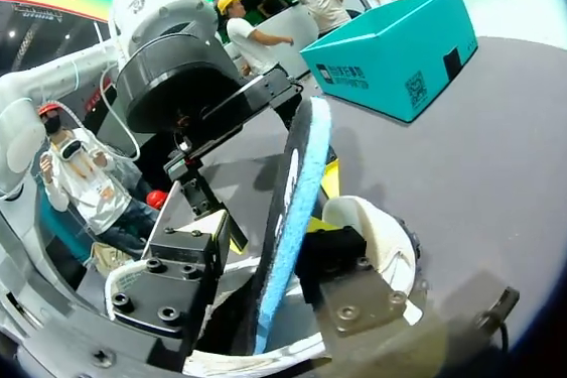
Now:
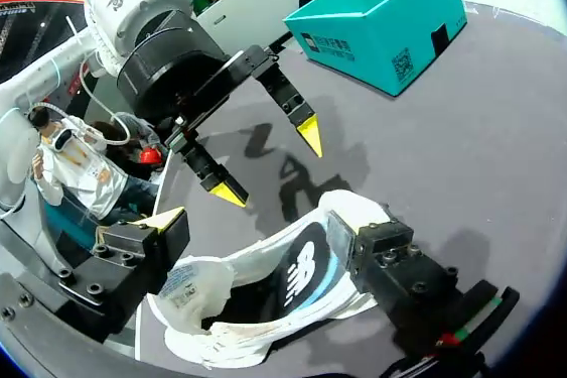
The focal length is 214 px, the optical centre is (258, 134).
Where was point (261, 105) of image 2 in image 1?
[277, 137]
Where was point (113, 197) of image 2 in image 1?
[113, 215]
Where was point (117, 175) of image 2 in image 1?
[120, 196]
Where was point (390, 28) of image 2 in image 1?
[402, 50]
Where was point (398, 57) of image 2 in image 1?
[411, 81]
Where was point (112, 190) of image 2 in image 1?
[113, 208]
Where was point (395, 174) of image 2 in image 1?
[410, 200]
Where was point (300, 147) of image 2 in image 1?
hidden
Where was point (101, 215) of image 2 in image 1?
[98, 230]
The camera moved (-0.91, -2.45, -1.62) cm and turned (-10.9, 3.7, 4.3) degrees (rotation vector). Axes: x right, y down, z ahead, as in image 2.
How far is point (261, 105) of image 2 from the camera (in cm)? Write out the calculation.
Same point in image 1: (277, 137)
Lens distortion: small
Without the rotation = (277, 137) rotated by (10.9, -3.7, -4.3) degrees = (262, 95)
Parallax in y = 95 − 105 = -10 px
Pixels from centre = 95 − 134 = -39 px
Depth = (focal length × move down − pixels from centre × move ahead) / parallax = (214 × (-2.45) − (-39) × (-1.62)) / (-10) = (-524.3 − 63.18) / (-10) = -587.48 / (-10) = 58.7 cm
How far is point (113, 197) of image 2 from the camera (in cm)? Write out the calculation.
Same point in image 1: (113, 215)
Lens distortion: too large to triangulate
Depth ≈ 104.4 cm
